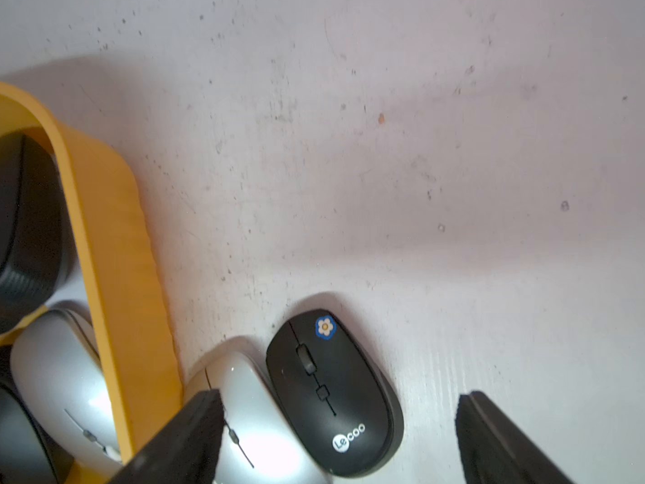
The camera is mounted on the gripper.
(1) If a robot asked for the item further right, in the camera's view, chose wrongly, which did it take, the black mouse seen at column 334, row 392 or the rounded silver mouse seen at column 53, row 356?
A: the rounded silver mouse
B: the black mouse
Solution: A: the rounded silver mouse
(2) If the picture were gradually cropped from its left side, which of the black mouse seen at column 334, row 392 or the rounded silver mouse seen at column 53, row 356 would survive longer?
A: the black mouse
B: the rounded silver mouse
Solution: A: the black mouse
